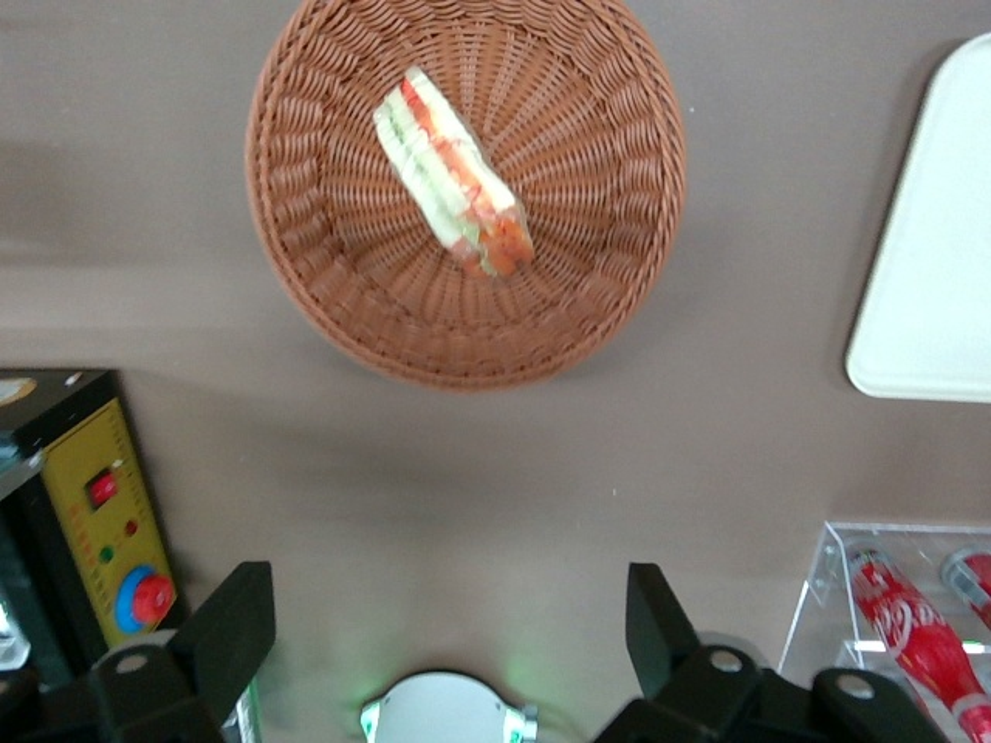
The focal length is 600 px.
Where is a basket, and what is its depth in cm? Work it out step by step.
Location: (308, 234)
Endpoints: (251, 195), (683, 195)
Size in the image = 683 - 251 = 432 px
Actual size ≈ 29.0 cm
Distance = focal length × actual size / size in the image = 600 × 29.0 / 432 = 40.3 cm
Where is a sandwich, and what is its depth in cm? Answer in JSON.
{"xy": [454, 172], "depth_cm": 35.0}
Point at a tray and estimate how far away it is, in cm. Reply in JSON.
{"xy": [928, 265], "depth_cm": 45.9}
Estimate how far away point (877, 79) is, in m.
0.411
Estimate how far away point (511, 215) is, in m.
0.345
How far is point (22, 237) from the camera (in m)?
0.478
